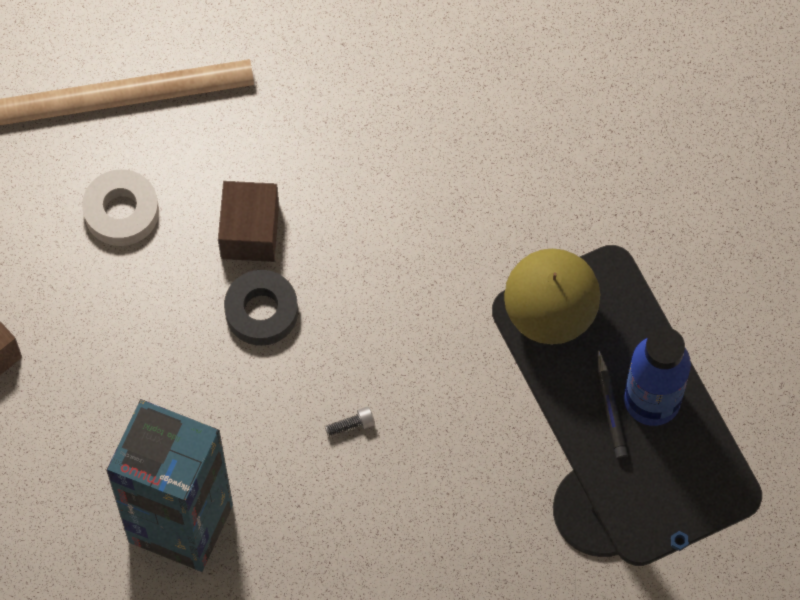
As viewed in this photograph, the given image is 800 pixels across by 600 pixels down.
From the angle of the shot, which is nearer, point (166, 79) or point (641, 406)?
point (641, 406)

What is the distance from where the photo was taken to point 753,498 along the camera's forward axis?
2.17 metres

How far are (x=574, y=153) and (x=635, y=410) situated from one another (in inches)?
18.88

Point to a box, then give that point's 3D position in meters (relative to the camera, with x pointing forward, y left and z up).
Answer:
[171,484], at (2.267, 0.189, -0.153)

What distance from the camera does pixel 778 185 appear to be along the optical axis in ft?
8.50

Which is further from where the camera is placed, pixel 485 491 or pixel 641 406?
pixel 485 491

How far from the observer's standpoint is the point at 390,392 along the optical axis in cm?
251.1

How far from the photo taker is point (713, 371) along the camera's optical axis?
251.9 cm

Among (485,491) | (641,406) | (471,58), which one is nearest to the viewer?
(641,406)

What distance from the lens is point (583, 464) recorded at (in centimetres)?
218.5

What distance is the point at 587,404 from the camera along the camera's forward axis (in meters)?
2.21

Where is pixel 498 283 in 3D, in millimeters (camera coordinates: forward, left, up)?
(2553, -92, 15)

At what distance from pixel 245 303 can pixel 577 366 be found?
0.43m

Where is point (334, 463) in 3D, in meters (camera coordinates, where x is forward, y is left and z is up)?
(2.485, 0.059, -0.148)

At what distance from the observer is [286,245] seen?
256.8 cm

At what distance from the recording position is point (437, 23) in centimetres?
265.9

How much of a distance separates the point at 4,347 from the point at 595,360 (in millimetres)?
578

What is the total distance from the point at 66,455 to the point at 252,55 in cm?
43.9
